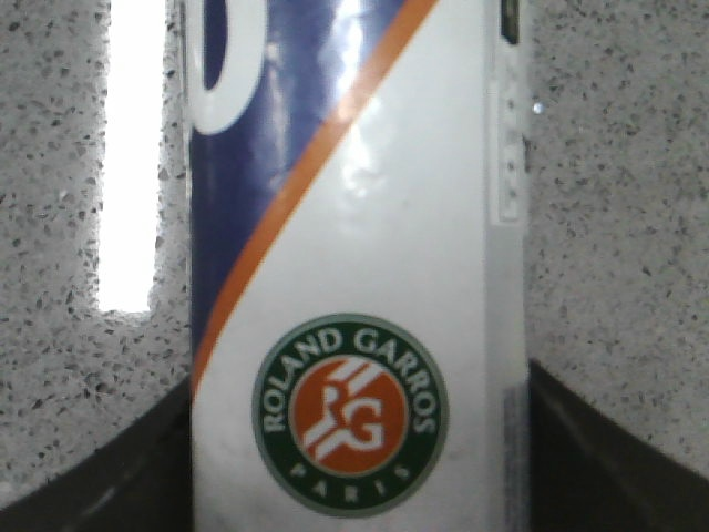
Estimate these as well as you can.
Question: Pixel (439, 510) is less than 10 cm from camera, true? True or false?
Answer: true

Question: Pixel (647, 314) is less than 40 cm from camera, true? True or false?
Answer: true

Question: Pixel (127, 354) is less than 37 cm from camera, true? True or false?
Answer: true

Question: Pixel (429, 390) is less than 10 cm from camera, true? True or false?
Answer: true

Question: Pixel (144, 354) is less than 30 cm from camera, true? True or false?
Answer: true

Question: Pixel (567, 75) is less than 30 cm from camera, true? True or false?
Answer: true

